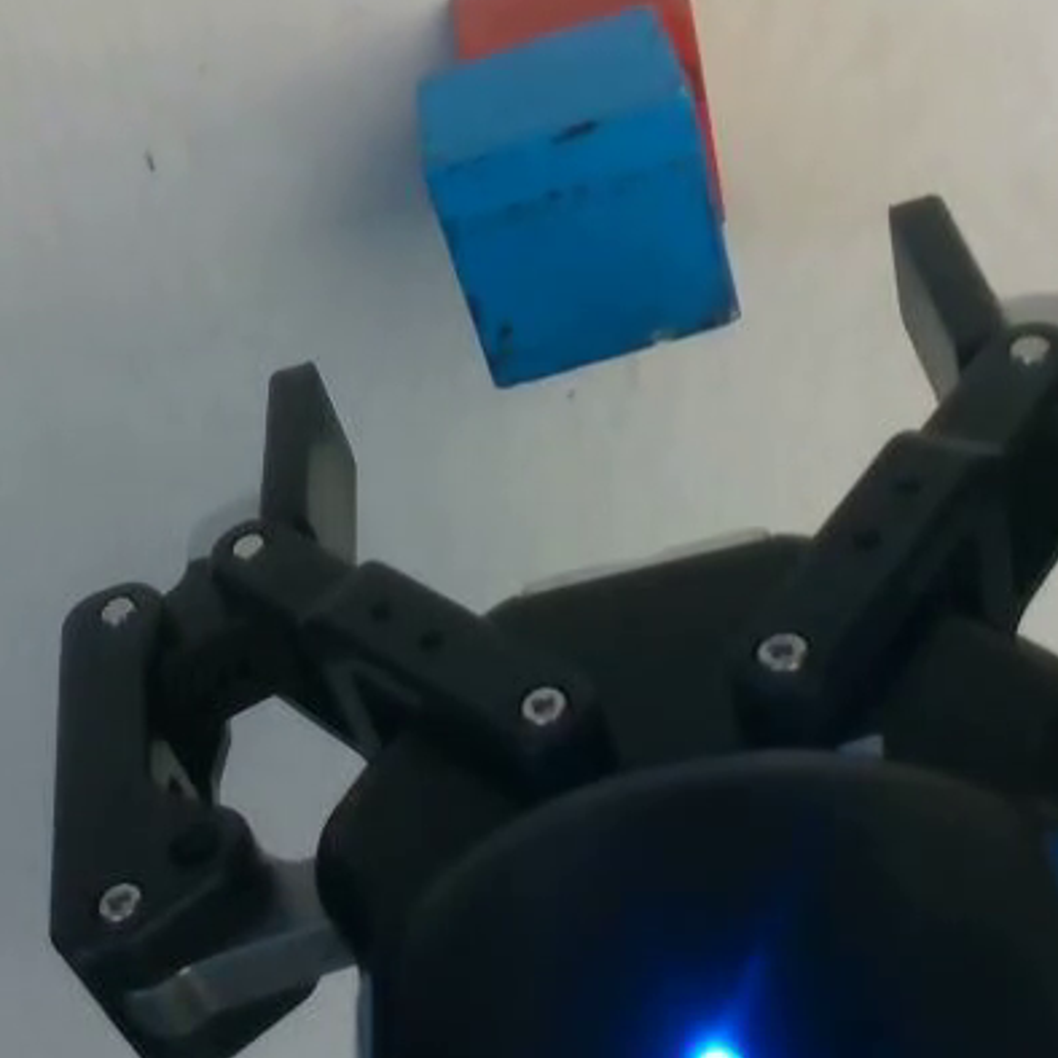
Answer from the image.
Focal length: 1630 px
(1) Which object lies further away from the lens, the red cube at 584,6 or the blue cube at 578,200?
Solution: The red cube
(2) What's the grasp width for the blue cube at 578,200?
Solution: 4.8 centimetres
